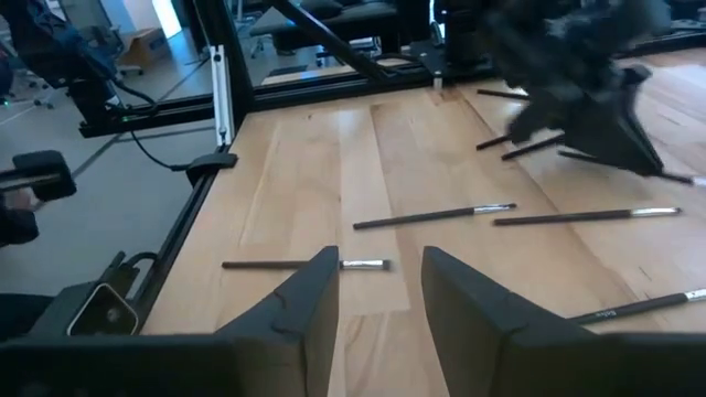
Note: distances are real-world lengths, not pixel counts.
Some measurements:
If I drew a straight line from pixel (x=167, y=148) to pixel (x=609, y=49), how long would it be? 107.4 inches
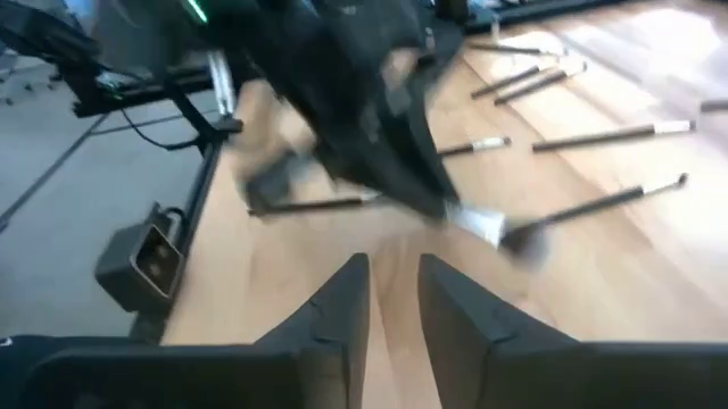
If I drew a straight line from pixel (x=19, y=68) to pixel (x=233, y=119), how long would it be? 208.9 inches
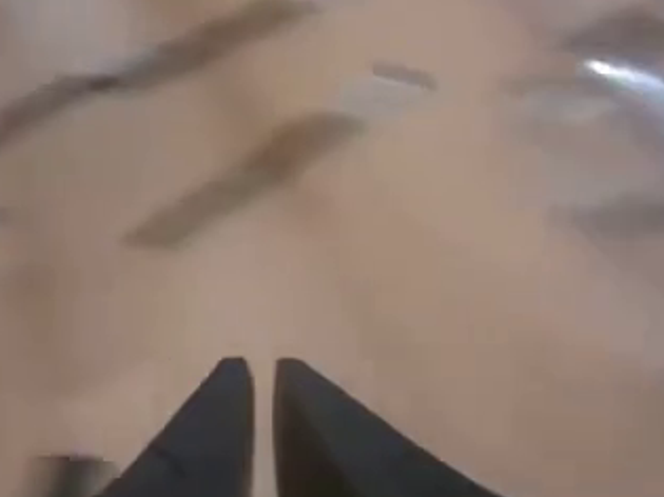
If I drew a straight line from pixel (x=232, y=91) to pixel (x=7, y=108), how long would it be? 5.2 inches
